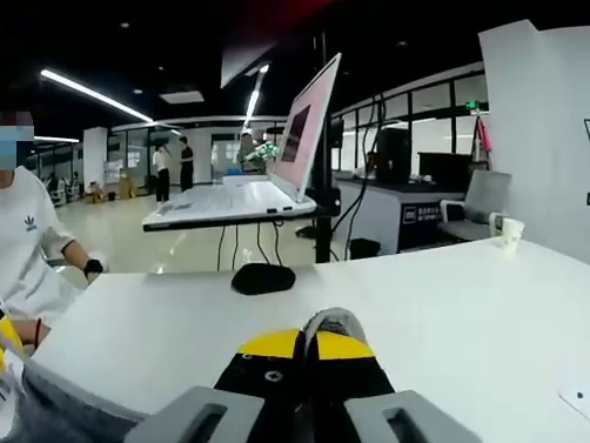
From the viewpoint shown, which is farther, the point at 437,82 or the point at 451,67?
the point at 437,82

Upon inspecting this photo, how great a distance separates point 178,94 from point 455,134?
5.05 meters

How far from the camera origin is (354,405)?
0.171 ft

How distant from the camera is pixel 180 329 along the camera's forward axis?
26.8 cm

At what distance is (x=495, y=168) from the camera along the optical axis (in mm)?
1731

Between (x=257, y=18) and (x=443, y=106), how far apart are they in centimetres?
366.3

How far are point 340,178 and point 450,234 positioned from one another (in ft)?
5.03

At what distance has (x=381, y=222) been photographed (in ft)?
6.95

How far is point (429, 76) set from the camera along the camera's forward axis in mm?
3044

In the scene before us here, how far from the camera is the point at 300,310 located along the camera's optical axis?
329 millimetres

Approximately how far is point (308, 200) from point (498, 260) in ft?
1.65

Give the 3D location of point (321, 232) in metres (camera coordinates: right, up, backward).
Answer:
(0.060, -0.024, -0.560)

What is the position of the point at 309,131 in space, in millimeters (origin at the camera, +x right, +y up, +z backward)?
(25, 151, -397)

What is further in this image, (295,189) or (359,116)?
(359,116)

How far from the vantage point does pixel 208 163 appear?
4.93 m

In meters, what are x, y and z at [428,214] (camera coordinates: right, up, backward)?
(1.141, 0.056, -1.920)

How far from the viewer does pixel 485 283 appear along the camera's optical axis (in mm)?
358

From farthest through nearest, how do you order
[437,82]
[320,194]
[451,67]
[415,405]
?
1. [437,82]
2. [451,67]
3. [320,194]
4. [415,405]

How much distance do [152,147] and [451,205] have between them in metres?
5.61

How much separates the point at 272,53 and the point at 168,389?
0.57 meters

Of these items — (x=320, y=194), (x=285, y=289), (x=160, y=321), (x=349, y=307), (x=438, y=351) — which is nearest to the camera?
(x=438, y=351)

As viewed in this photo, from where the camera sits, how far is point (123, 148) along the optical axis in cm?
459.3

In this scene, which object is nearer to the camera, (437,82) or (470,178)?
(470,178)
